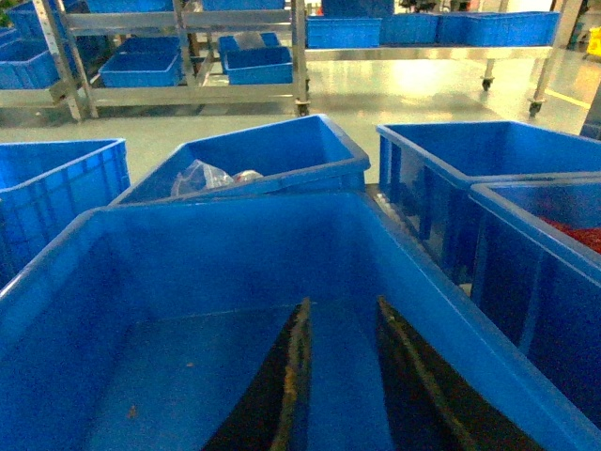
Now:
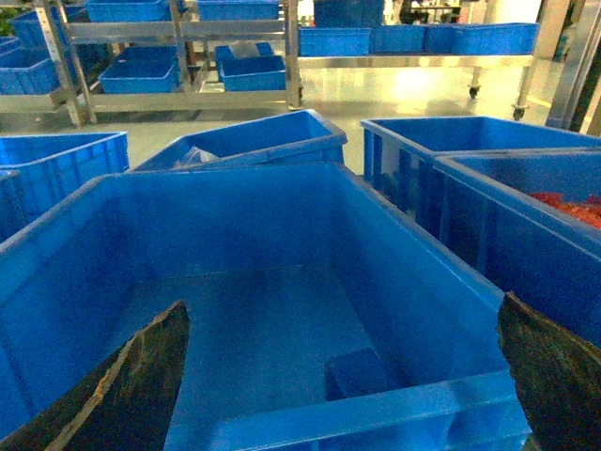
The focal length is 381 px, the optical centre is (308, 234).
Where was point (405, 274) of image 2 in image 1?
[457, 368]
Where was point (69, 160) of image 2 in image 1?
[60, 177]
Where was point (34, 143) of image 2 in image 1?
[27, 150]
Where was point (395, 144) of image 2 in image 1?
[418, 159]
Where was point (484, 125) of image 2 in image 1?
[509, 131]
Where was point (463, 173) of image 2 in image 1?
[507, 211]
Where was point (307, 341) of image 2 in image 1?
[328, 412]
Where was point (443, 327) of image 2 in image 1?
out of view
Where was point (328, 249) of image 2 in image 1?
[347, 287]
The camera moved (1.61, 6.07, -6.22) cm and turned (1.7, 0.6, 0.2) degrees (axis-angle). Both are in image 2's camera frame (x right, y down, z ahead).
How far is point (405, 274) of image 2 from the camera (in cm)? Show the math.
Same point in image 1: (457, 368)
Lens distortion: small
With the camera's turn undone = (457, 368) rotated by (-1.7, -0.6, -0.2) degrees = (455, 380)
Parallax in y = 380 - 274 = 106 px
Pixels from centre = 380 - 234 = 146 px
Depth = (focal length * move down - pixels from centre * move ahead) / parallax = (381 * 6.07 - 146 * (-6.22)) / 106 = (2312.67 - (-908.12)) / 106 = 3220.79 / 106 = 30.4 cm
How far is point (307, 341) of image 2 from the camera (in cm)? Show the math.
Same point in image 1: (328, 412)
Lens distortion: small
With the camera's turn undone = (328, 412) rotated by (-1.7, -0.6, -0.2) degrees = (325, 426)
Parallax in y = 426 - 341 = 85 px
Pixels from centre = 426 - 234 = 192 px
Depth = (focal length * move down - pixels from centre * move ahead) / parallax = (381 * 6.07 - 192 * (-6.22)) / 85 = (2312.67 - (-1194.24)) / 85 = 3506.91 / 85 = 41.3 cm
